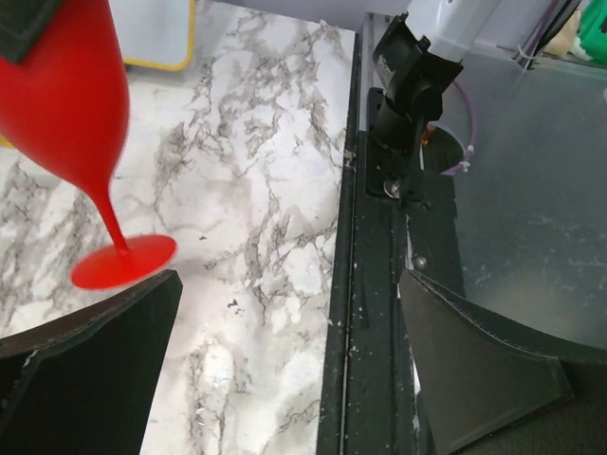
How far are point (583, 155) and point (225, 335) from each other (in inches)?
22.61

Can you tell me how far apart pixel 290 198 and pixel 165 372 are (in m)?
0.221

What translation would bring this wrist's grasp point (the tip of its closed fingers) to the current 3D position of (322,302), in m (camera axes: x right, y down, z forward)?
(0.023, 0.051, 0.220)

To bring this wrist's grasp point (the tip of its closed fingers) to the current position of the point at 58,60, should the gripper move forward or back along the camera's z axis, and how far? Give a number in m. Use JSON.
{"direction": "forward", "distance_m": 0.040}

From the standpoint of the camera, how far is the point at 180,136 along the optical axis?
0.454m

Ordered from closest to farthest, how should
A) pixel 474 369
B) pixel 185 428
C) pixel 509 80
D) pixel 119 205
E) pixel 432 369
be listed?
pixel 474 369, pixel 432 369, pixel 185 428, pixel 119 205, pixel 509 80

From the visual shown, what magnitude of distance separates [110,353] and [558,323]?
44.6cm

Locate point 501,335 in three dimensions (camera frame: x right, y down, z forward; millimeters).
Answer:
(43, 23, 82)

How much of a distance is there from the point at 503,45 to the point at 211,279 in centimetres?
66.9

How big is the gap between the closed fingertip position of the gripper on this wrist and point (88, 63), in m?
0.166

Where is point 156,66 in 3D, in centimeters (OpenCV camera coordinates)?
(-19.6, -21.6, 48.0)

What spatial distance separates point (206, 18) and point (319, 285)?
485mm

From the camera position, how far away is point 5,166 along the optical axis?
0.395 metres

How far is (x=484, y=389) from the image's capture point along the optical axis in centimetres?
8.2

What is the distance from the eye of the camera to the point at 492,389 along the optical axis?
0.255 feet

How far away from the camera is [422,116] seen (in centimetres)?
40.6

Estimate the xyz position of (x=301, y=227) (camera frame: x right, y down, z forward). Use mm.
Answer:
(-6, -5, 411)

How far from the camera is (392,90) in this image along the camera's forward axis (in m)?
0.391

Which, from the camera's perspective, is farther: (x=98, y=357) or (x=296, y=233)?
(x=296, y=233)

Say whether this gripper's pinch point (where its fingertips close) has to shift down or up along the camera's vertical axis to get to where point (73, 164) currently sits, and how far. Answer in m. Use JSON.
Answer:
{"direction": "up", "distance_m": 0.060}

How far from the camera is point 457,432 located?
96 mm

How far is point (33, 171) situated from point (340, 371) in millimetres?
383

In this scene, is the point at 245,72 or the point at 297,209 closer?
the point at 297,209

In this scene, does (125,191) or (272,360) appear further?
(125,191)

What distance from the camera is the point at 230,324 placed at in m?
0.344

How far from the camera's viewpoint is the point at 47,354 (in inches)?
2.87

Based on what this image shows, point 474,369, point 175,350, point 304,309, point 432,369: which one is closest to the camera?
point 474,369
